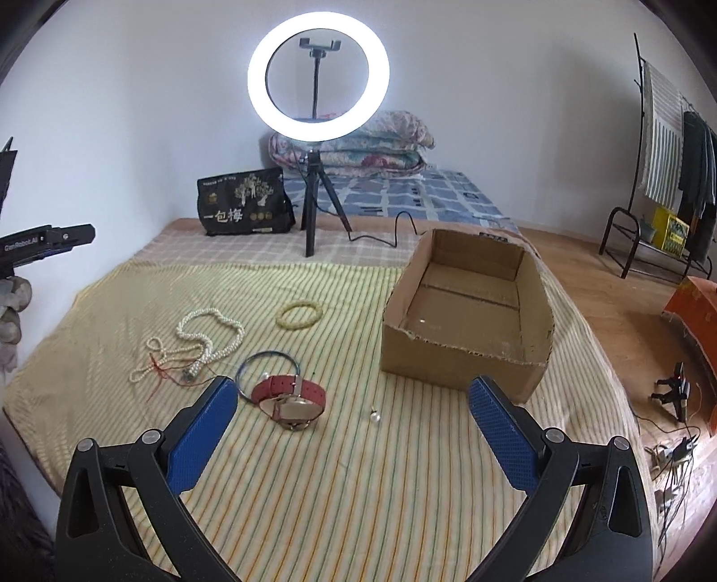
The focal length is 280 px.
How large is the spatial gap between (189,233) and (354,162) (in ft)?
2.626

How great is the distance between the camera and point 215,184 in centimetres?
55.5

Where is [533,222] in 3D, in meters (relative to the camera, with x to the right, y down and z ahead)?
(1.232, -0.514, 1.551)

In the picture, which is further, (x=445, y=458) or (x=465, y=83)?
(x=465, y=83)

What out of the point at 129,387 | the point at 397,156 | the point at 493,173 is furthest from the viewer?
the point at 493,173

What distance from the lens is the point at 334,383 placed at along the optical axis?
26.5 cm

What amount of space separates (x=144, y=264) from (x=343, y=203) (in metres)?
0.602

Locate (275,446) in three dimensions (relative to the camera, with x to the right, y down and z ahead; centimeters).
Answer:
(-6.7, 12.9, 20.9)

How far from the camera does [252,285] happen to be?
41.2 cm

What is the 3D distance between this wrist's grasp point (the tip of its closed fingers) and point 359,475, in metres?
0.120

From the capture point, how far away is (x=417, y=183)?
107.3 cm

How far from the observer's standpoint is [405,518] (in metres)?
0.155

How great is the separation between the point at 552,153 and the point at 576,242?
63.4 cm

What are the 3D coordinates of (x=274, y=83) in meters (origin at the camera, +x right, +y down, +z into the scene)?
(-0.409, -1.120, 1.075)

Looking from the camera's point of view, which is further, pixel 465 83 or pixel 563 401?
pixel 465 83

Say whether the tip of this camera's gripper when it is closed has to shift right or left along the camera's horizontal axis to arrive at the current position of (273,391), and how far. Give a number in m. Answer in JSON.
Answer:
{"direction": "left", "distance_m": 0.064}

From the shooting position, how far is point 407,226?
604 millimetres

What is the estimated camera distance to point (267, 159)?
47.60 inches

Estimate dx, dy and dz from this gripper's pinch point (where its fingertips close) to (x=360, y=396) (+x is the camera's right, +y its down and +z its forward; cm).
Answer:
(0.7, 5.8, 12.4)

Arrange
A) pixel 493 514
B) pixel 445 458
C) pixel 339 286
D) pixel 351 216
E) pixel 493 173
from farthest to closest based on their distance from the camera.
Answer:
pixel 493 173
pixel 351 216
pixel 339 286
pixel 445 458
pixel 493 514

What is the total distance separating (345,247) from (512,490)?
463mm

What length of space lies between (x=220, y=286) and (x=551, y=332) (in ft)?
1.502

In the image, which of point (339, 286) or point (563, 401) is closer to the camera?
point (563, 401)

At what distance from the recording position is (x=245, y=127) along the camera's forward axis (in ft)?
3.134

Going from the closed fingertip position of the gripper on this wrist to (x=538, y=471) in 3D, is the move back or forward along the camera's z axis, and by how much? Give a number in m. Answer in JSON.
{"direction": "back", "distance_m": 0.077}

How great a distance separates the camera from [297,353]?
29.9cm

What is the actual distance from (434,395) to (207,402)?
0.722 ft
